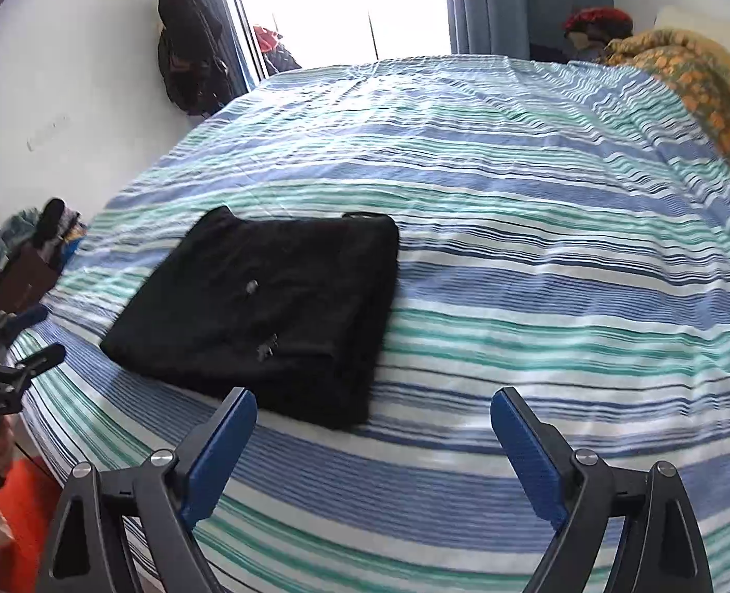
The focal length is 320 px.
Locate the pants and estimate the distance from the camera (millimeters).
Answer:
(274, 310), 218 millimeters

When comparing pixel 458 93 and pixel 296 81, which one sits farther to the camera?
pixel 296 81

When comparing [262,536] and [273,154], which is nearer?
[262,536]

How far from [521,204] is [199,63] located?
245.8 centimetres

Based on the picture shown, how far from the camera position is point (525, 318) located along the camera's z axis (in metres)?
0.228

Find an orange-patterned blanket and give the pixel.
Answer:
(719, 98)

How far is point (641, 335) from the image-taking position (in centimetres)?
18.9

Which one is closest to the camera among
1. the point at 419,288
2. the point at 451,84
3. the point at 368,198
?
the point at 419,288

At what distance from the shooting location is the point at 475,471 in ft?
0.554

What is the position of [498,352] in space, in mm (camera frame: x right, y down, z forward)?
(97, 41, 217)

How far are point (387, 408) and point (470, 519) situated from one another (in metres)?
0.093

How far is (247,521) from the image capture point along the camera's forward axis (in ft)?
0.522

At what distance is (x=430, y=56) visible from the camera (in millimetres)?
1099

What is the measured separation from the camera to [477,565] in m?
0.127

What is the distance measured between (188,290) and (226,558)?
0.229 meters

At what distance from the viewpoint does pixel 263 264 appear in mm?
258

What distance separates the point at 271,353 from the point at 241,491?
0.326ft

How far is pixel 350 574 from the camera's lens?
0.133m

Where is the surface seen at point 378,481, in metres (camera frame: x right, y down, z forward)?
(0.008, 0.112, 0.171)
